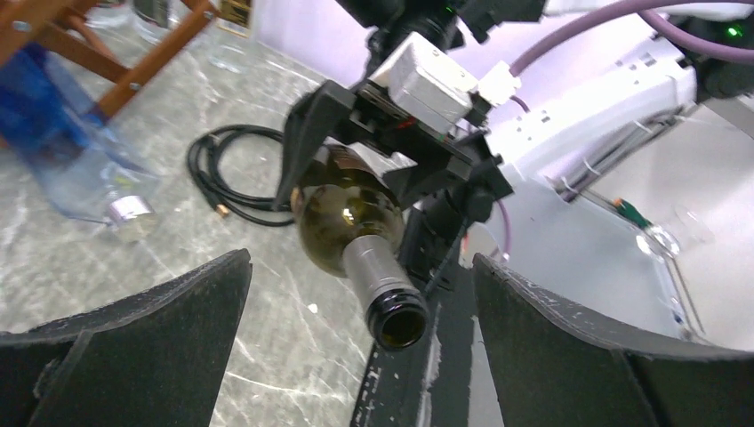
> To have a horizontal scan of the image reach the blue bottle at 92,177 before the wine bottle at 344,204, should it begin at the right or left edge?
left
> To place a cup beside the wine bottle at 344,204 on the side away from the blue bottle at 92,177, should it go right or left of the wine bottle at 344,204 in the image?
right
